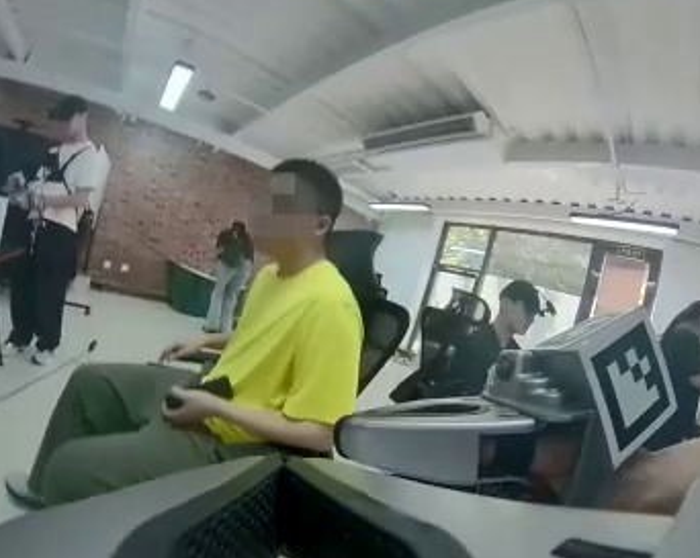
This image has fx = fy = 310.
depth of point (303, 227)
a) 0.79 m
b) 0.38 m
a
Point (197, 432) — depth?
a) 5.90 m
b) 2.78 m
c) 0.61 m
d) 1.31 m
c
What's the camera's distance to point (193, 93)?
a) 3.35 m
b) 1.89 m
a
Measured from the camera, is point (439, 209) farther than point (41, 189)?
a) No
b) Yes
b
What distance separates point (303, 227) from point (461, 279)?
a) 5.21 m
b) 3.20 m
c) 1.20 m
d) 1.96 m
a
